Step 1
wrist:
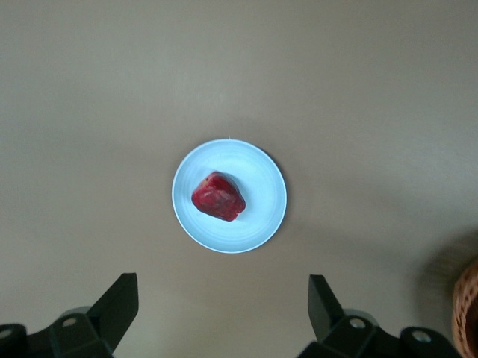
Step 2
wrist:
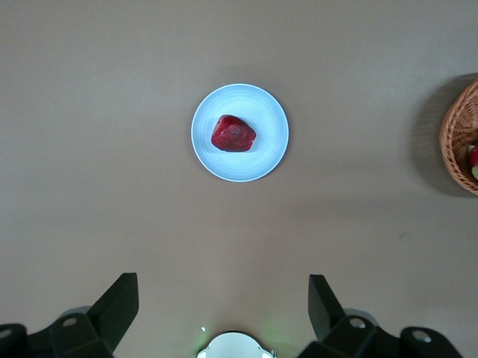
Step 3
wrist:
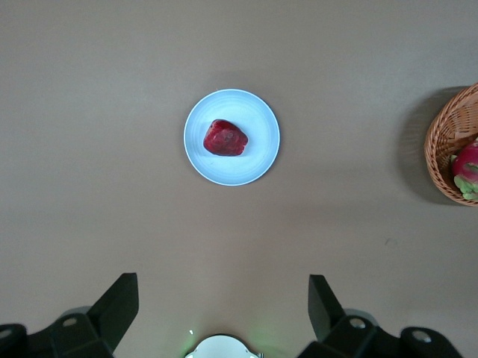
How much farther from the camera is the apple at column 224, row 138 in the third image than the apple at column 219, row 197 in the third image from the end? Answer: 107 mm
